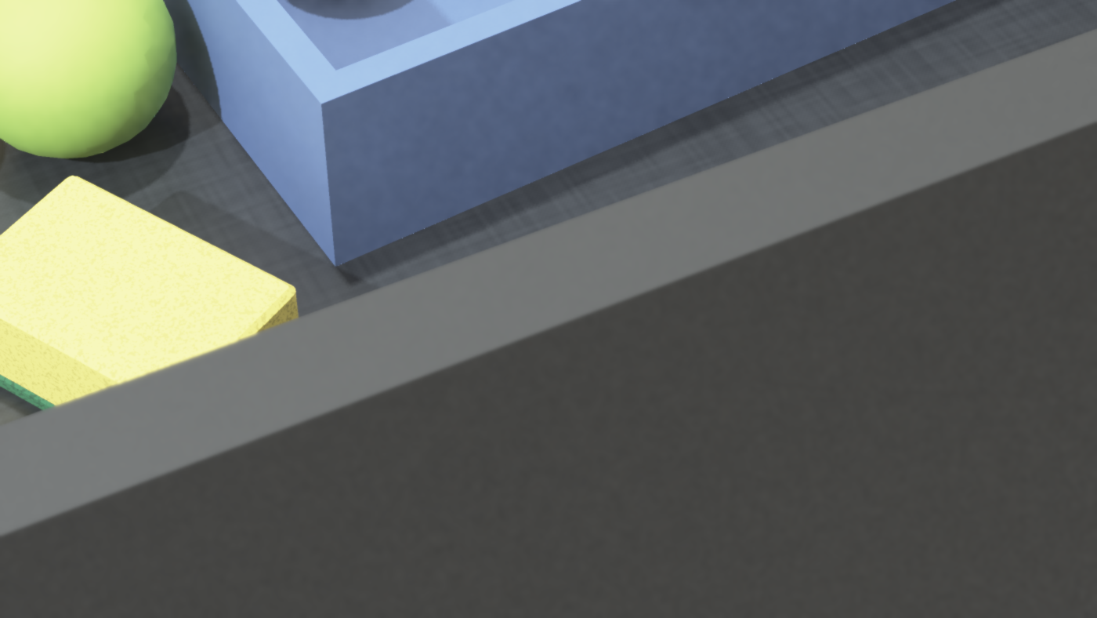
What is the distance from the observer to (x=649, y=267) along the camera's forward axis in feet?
1.204

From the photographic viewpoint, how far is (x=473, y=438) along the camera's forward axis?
0.368m

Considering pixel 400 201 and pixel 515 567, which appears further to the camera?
pixel 400 201

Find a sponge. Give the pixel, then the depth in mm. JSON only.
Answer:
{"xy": [117, 296], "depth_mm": 712}

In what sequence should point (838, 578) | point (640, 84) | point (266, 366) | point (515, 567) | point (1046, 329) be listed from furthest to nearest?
point (640, 84)
point (838, 578)
point (1046, 329)
point (515, 567)
point (266, 366)

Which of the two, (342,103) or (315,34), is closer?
(342,103)

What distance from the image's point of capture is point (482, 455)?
0.372 metres

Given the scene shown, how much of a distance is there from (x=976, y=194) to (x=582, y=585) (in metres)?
0.100

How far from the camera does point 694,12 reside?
0.796 meters

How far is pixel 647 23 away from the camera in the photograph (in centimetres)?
78.5

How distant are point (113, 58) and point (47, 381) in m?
0.120

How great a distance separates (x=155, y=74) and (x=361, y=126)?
9.0 cm

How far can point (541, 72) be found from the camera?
30.36 inches

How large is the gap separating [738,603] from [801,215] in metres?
0.102

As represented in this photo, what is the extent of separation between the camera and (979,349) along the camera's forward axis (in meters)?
0.424

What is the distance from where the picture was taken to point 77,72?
30.08 inches

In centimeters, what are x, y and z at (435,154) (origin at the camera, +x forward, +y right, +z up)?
(76.9, -3.8, 5.2)

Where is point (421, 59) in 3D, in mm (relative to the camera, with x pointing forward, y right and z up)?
(737, -41, 81)
